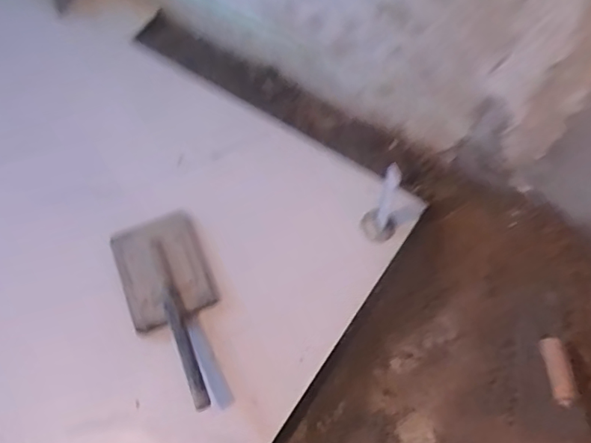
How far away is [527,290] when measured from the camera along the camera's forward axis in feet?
3.056

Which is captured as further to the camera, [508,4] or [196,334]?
[196,334]

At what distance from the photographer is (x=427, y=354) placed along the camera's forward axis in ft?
2.991

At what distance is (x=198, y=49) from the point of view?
4.256 ft

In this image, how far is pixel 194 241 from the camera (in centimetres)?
97.0

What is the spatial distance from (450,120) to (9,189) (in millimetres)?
1108

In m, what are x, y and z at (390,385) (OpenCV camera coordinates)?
(0.163, 0.280, 0.904)

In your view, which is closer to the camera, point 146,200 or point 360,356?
point 360,356

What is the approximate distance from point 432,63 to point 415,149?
210 millimetres

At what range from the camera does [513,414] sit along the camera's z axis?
0.830 m

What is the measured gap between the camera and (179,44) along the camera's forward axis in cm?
128.1

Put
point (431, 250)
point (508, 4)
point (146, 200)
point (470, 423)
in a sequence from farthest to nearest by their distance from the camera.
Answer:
point (146, 200) → point (431, 250) → point (470, 423) → point (508, 4)

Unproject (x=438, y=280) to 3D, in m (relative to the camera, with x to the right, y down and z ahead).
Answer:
(0.254, 0.106, 0.942)

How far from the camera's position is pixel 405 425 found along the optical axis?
87.8 centimetres

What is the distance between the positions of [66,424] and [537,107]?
35.52 inches

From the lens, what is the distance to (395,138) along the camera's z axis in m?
1.062

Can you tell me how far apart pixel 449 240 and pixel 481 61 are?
0.321 meters

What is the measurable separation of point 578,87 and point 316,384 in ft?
2.006

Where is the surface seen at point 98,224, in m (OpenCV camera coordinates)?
(-0.511, 0.009, 1.375)

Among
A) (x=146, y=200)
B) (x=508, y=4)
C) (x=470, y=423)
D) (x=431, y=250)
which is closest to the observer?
(x=508, y=4)

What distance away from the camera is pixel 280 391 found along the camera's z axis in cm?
86.5

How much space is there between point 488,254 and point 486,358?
0.185 m

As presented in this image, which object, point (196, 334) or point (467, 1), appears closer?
point (467, 1)
